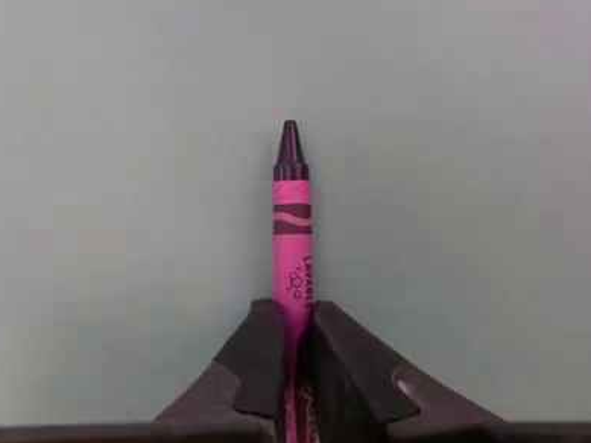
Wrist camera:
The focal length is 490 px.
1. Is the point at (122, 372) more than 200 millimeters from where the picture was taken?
Nope.
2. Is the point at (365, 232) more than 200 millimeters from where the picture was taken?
Nope.
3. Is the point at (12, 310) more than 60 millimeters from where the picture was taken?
Yep.
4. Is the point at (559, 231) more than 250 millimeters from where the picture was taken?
Nope.
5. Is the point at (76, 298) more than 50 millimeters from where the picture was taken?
Yep.
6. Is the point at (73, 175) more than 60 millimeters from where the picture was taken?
Yep.
